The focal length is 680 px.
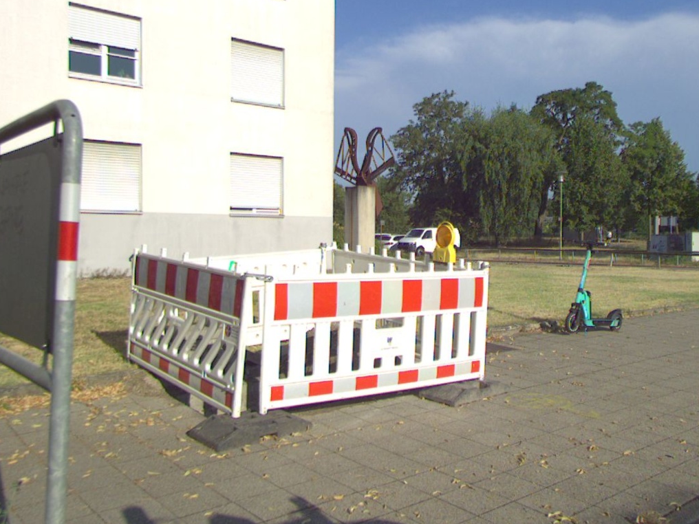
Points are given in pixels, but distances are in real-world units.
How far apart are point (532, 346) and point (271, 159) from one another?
10.8 metres

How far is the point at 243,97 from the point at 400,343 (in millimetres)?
11457

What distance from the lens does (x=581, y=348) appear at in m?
7.93

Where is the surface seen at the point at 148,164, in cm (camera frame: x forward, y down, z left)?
(1529, -208, 443)

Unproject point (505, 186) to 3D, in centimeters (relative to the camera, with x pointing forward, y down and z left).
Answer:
(4938, -529, -1143)

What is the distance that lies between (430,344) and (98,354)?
3528 millimetres

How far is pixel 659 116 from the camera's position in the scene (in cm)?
6044

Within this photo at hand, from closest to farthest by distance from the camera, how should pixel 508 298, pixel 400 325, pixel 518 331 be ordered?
pixel 400 325
pixel 518 331
pixel 508 298

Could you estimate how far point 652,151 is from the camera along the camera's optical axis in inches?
2310

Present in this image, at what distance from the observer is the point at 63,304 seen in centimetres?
1007

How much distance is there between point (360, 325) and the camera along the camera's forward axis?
637 cm

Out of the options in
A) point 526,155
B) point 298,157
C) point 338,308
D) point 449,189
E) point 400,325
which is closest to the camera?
point 338,308

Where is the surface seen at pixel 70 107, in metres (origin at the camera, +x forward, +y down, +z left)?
(14.20, -3.06, 5.72)

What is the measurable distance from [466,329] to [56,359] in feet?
15.4

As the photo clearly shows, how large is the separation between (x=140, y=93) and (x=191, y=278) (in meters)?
9.72

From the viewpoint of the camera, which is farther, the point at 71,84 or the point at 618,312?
the point at 71,84

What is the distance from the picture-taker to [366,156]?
22.1 metres

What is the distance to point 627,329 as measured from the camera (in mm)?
9463

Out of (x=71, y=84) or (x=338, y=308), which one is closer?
(x=338, y=308)

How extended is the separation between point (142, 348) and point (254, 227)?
11016mm

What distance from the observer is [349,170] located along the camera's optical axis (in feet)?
74.9

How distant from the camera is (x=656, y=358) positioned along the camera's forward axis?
7.51 m

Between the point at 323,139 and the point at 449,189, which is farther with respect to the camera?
the point at 449,189
